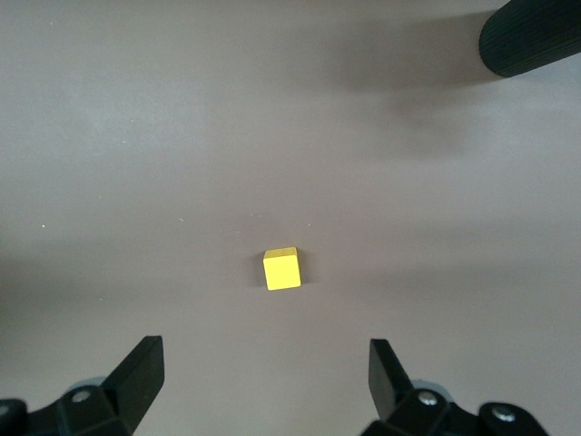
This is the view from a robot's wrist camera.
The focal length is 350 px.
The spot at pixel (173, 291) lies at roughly 22.6 inches from the camera.
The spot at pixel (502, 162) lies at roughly 20.9 inches from the camera.
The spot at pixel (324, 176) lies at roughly 21.1 inches from the camera.
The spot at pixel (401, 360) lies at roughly 23.4 inches from the camera.
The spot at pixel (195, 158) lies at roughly 21.0 inches from the camera.
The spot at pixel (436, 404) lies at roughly 4.0 inches from the camera.
